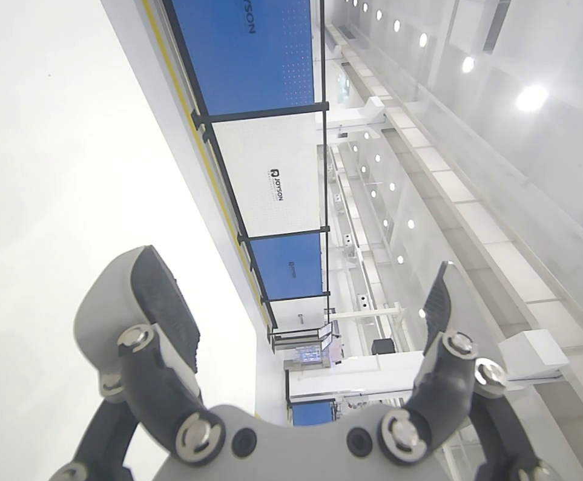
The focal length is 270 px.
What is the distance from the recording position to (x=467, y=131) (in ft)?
12.975

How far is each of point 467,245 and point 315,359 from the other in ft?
9.051

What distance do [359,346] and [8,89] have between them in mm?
5008

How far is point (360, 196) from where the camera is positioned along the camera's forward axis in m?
6.163

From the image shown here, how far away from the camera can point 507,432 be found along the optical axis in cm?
7.0

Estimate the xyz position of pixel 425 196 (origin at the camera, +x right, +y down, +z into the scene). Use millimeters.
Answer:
(2385, -793, 4694)

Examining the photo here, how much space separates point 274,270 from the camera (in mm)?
2662

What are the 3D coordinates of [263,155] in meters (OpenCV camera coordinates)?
(-0.195, -0.597, 1.855)

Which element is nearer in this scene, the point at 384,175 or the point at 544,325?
the point at 544,325

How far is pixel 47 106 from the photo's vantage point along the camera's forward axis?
20.7 cm

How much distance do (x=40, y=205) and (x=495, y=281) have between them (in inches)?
172.99

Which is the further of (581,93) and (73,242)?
(581,93)

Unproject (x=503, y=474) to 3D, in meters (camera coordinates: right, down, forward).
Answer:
(0.050, 0.054, 0.064)

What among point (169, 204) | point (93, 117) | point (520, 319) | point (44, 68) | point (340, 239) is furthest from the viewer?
point (340, 239)

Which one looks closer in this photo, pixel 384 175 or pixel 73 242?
pixel 73 242

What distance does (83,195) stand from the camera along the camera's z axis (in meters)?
0.240

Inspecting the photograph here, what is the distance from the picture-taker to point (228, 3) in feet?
4.127

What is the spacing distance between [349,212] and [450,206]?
2146mm

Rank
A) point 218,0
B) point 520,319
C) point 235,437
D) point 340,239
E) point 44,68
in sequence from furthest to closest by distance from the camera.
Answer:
point 340,239 → point 520,319 → point 218,0 → point 44,68 → point 235,437

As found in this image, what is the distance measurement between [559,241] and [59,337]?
4.205 metres

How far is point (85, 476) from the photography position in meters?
0.065

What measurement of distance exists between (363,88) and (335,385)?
6.279 metres

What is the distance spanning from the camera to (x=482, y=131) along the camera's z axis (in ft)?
12.174
